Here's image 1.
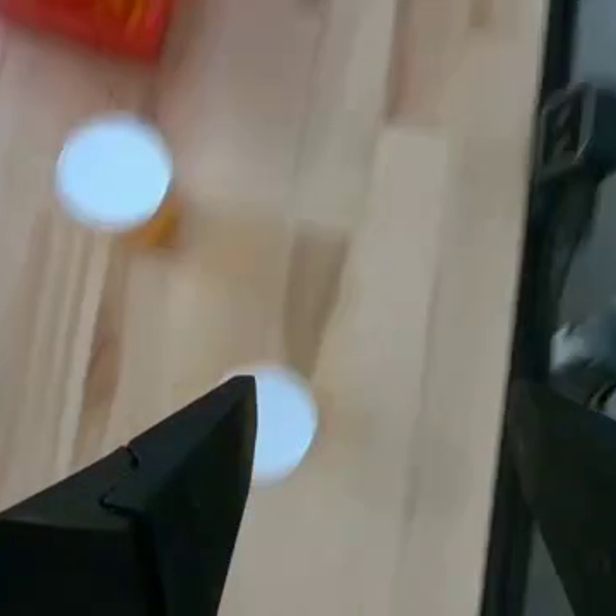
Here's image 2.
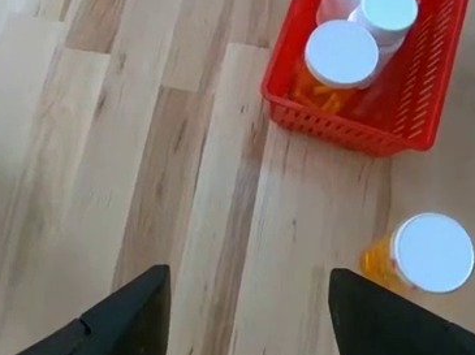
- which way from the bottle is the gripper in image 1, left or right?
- right
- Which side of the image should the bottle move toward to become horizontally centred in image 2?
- left
